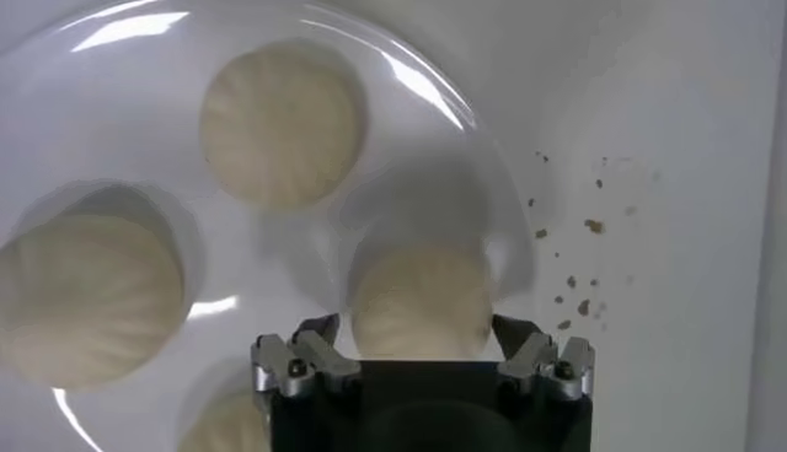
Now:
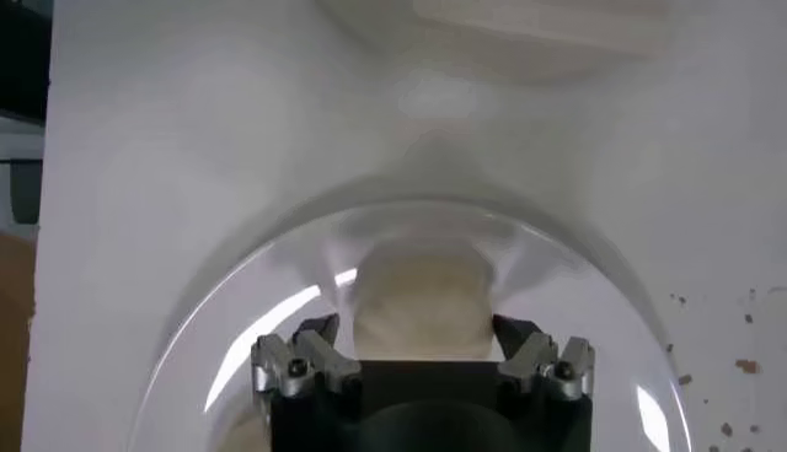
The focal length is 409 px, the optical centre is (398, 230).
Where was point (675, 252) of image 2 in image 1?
[542, 113]
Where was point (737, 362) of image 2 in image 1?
[586, 222]
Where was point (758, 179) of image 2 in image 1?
[617, 57]
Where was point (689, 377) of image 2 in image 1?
[544, 232]
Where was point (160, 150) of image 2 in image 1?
out of view
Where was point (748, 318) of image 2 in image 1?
[598, 183]
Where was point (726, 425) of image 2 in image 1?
[571, 278]
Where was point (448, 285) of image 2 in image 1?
[306, 81]
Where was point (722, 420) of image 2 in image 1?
[569, 273]
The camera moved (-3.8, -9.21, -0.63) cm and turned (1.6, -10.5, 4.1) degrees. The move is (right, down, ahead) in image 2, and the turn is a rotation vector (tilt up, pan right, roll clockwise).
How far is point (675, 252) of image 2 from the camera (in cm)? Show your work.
Match in image 1: (542, 113)
Lens distortion: small
With the camera's turn undone = (542, 113) rotated by (-1.6, 10.5, -4.1) degrees = (622, 102)
Parallax in y = 102 - 252 = -150 px
Pixels from centre = 102 - 230 = -128 px
Depth = (focal length * move down - pixels from centre * move ahead) / parallax = (409 * (-9.21) - (-128) * (-0.63)) / (-150) = (-3766.89 - 80.64) / (-150) = -3847.53 / (-150) = 25.7 cm
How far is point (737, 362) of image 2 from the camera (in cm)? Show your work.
Match in image 1: (586, 222)
Lens distortion: small
With the camera's turn undone = (586, 222) rotated by (-1.6, 10.5, -4.1) degrees = (685, 215)
Parallax in y = 215 - 362 = -147 px
Pixels from centre = 215 - 230 = -15 px
Depth = (focal length * move down - pixels from centre * move ahead) / parallax = (409 * (-9.21) - (-15) * (-0.63)) / (-147) = (-3766.89 - 9.45) / (-147) = -3776.34 / (-147) = 25.7 cm
